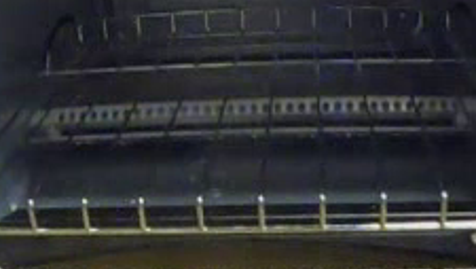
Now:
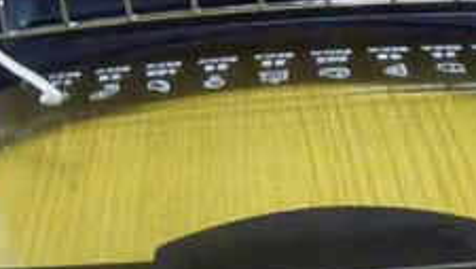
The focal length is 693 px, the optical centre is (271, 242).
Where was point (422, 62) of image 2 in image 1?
out of view
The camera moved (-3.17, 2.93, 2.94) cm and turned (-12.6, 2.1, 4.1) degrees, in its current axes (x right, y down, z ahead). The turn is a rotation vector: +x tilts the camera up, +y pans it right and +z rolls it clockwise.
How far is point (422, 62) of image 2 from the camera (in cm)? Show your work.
In image 1: out of view, so can't triangulate
Depth ≈ 22.2 cm
